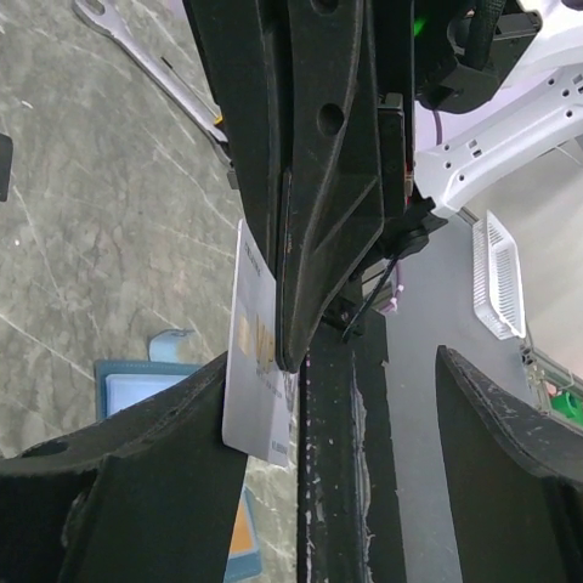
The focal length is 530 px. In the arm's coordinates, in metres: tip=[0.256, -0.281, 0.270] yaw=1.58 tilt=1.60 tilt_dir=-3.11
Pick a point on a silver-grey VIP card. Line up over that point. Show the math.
Silver-grey VIP card: at (258, 412)
Spot straight below the gripper: (276, 398)
Gap right in the picture ≈ -0.014 m
Gap up in the picture ≈ -0.016 m
Picture right, in the arm's axes = (cos(yaw), sin(yaw)) = (cos(1.58), sin(1.58)) = (-0.009, 1.000)
Picture up, in the arm's axes = (-sin(yaw), cos(yaw)) = (-1.000, -0.009)
Move = gap right · picture right + gap up · picture up = -0.014 · (-0.009, 1.000) + (-0.016) · (-1.000, -0.009) = (0.016, -0.014) m
Target = tip + move = (0.256, -0.281) + (0.016, -0.014) = (0.272, -0.295) m
Length of the move = √(0.016² + (-0.014)²) = 0.021 m
Lined up to begin with (within 0.02 m)? 0.021 ≥ 0.02, so no
